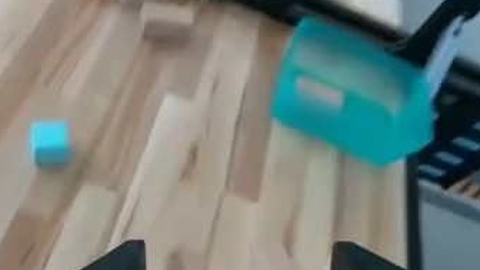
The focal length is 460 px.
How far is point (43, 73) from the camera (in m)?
0.498
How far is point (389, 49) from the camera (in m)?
0.668
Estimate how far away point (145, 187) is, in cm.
46.7
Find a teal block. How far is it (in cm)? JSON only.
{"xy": [50, 146], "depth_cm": 42.5}
